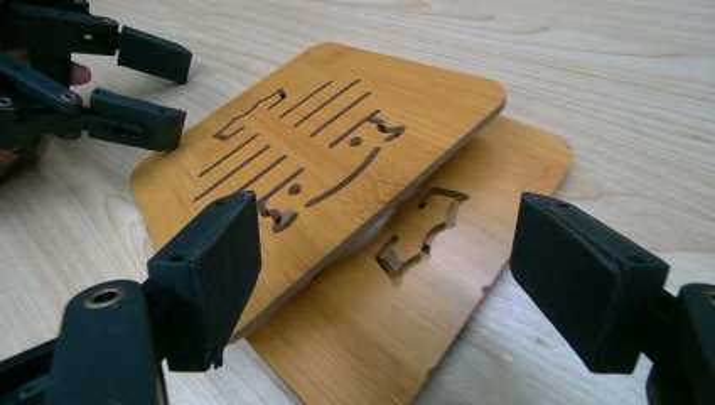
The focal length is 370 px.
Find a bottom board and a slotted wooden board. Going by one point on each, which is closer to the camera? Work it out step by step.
Bottom board: pixel (353, 343), depth ≈ 12.0 cm
Slotted wooden board: pixel (346, 127), depth ≈ 15.7 cm
Compare the depths: 12.0 < 15.7
Answer: bottom board
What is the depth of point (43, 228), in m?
0.188
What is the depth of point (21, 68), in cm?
15.8
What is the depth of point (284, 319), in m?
0.129
